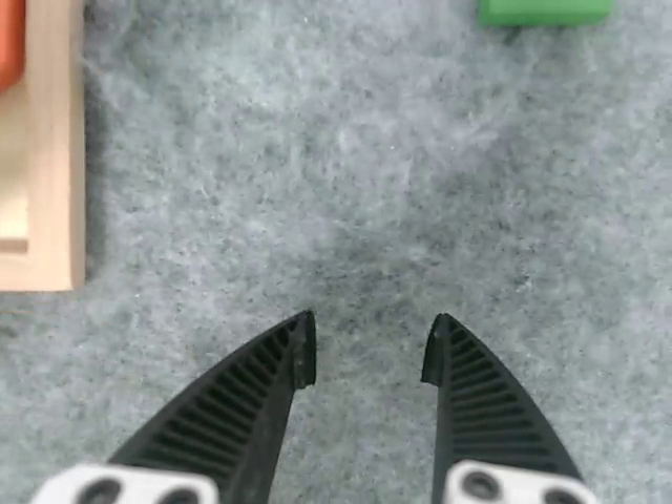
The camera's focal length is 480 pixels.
1. camera to pixel x=452, y=91 distance pls
Answer in a sentence.
Pixel x=452, y=91 appears at a camera distance of 14.2 cm.
2. Estimate the distance from the camera to pixel x=614, y=161. Answer in a sentence.
From the viewpoint of this photo, pixel x=614, y=161 is 14.9 cm away.
3. Measure how far pixel x=614, y=161 and pixel x=159, y=149 are from each other. Answer in a sentence.
The vector from pixel x=614, y=161 to pixel x=159, y=149 has a length of 13.7 cm.
4. Which one is more distant from the lens: pixel x=217, y=335 or pixel x=500, y=377? Answer in a sentence.
Between pixel x=500, y=377 and pixel x=217, y=335, the one that lies farther from the camera is pixel x=217, y=335.
5. the depth at pixel x=27, y=459? Answer in a sentence.
In this image, the depth of pixel x=27, y=459 is roughly 13.7 cm.
